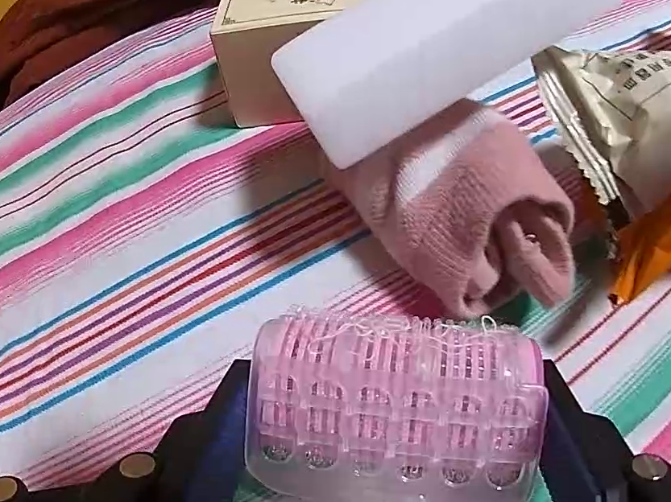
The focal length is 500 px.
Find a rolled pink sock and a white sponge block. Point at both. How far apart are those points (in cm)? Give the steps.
Rolled pink sock: at (474, 212), depth ≈ 11.9 cm
White sponge block: at (443, 35), depth ≈ 11.3 cm
Offset across the image ≈ 4.4 cm
Depth offset = 11.9 − 11.3 = 0.6 cm
Total distance = √(offset across the image² + depth offset²) = √(4.4² + 0.6²) = 4.4 cm
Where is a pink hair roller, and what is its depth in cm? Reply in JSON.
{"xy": [393, 413], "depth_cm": 9.6}
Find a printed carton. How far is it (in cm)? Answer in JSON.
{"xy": [282, 27], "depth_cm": 15.9}
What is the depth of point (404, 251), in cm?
13.6
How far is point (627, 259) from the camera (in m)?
0.12
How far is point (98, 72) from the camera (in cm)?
23.1
